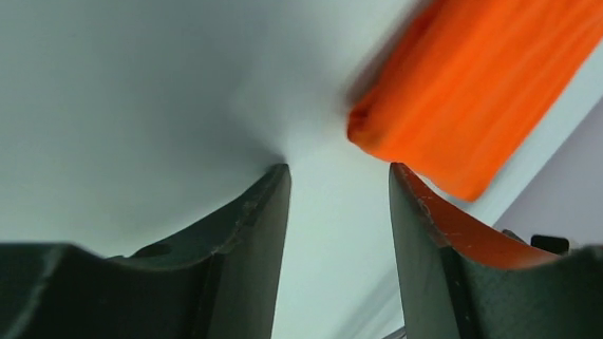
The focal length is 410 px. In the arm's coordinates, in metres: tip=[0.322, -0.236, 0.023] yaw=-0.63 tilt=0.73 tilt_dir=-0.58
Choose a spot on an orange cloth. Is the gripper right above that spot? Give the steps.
Orange cloth: at (484, 61)
Spot straight below the gripper: (318, 150)
Gap right in the picture ≈ 0.079 m
Gap up in the picture ≈ 0.007 m
Picture right, in the arm's axes = (cos(yaw), sin(yaw)) = (cos(-0.63), sin(-0.63)) = (0.808, -0.589)
Picture up, in the arm's axes = (-sin(yaw), cos(yaw)) = (0.589, 0.808)
Move = gap right × picture right + gap up × picture up = 0.079 × (0.808, -0.589) + 0.007 × (0.589, 0.808) = (0.068, -0.041) m
New position = tip + move = (0.322, -0.236) + (0.068, -0.041) = (0.390, -0.277) m
Distance to move = √(0.068² + (-0.041)²) = 0.079 m
Lined up (within 0.02 m)? 0.079 ≥ 0.02, so no
